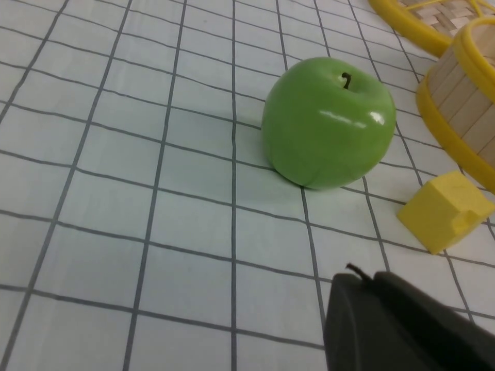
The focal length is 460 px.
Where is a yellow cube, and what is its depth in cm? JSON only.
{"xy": [445, 211], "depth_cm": 28.6}
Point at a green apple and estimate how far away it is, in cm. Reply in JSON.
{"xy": [327, 123], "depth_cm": 26.3}
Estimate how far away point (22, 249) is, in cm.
22.4
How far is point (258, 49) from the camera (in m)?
0.417
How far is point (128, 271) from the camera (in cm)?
23.1
